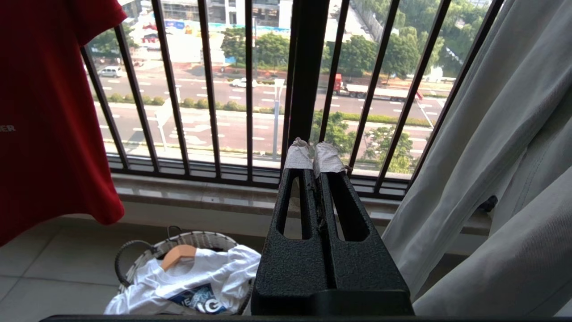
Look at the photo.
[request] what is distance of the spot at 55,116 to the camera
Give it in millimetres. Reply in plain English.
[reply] The range from the camera to the spot at 55,116 is 462 millimetres.
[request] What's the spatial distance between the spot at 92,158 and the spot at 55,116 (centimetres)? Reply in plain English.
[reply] The spot at 92,158 and the spot at 55,116 sit about 9.7 centimetres from each other.
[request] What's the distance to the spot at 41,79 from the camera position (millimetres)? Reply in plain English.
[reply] The range from the camera to the spot at 41,79 is 435 millimetres.
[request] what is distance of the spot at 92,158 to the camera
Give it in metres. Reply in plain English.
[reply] Relative to the camera, the spot at 92,158 sits at a depth of 0.532 metres.
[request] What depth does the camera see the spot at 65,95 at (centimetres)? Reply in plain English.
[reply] The spot at 65,95 appears at a camera distance of 46.1 centimetres.
